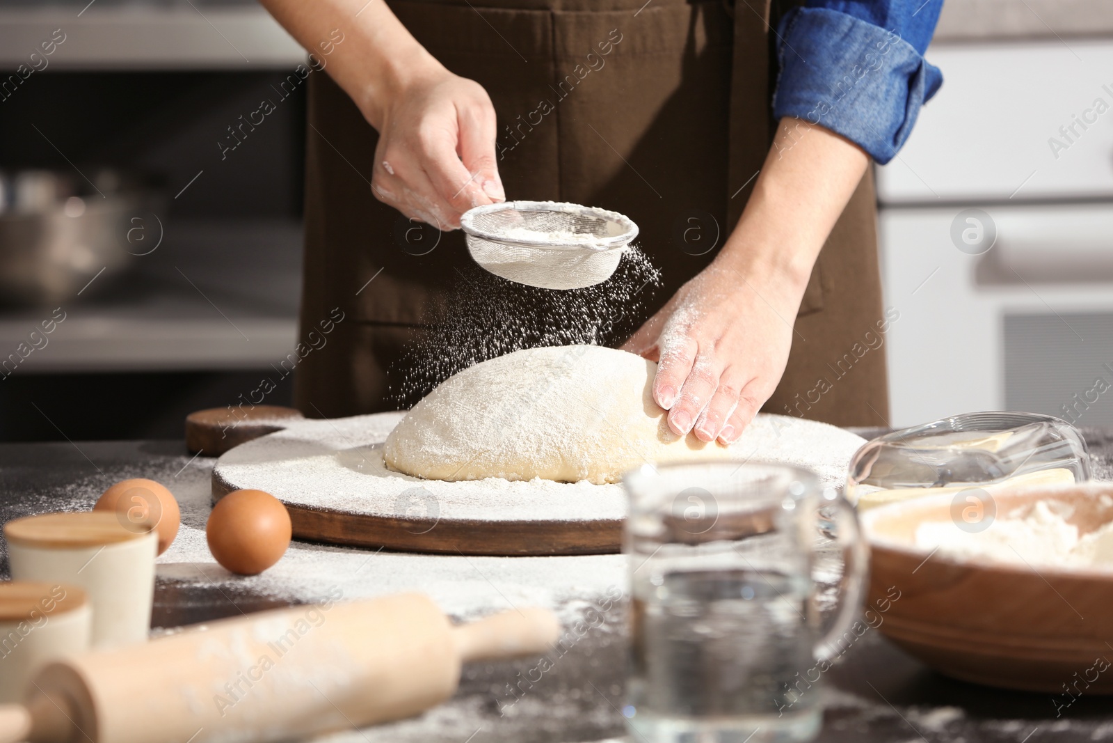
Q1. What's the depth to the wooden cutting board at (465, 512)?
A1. Estimated at 102.1 centimeters.

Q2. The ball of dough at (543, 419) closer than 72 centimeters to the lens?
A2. nope

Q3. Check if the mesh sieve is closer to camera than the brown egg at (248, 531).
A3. nope

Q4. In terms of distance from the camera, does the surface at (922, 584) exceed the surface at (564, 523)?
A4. nope

